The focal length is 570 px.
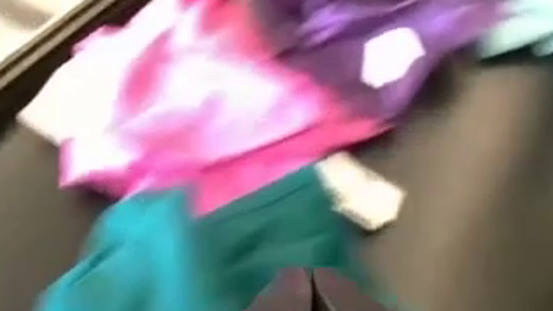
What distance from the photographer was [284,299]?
0.086m

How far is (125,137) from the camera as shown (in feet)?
1.104

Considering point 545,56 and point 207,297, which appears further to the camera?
point 545,56

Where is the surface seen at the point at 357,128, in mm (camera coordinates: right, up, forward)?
(53, 17, 372)

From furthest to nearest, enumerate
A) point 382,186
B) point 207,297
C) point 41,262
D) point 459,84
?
1. point 459,84
2. point 382,186
3. point 41,262
4. point 207,297

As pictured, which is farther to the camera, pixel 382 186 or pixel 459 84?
pixel 459 84

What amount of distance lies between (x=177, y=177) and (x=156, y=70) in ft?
0.249

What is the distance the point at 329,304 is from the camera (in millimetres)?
85

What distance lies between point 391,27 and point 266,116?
122 millimetres

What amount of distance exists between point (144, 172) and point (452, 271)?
0.608 ft

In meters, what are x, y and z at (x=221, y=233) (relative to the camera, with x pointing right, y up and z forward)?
(-0.029, -0.042, 0.299)

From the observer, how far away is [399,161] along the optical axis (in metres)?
0.374

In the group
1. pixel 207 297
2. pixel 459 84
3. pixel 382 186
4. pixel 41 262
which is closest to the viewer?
pixel 207 297

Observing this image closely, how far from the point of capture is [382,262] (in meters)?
0.318

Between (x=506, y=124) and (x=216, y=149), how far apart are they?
0.698 ft

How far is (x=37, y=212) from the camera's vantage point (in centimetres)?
31.9

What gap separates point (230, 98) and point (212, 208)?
0.069m

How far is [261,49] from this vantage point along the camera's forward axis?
0.392 m

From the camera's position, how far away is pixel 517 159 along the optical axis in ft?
1.268

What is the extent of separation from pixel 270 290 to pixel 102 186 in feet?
0.851

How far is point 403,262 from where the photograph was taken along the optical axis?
0.319m

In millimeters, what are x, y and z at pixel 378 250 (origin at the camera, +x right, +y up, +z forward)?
(58, -55, 324)
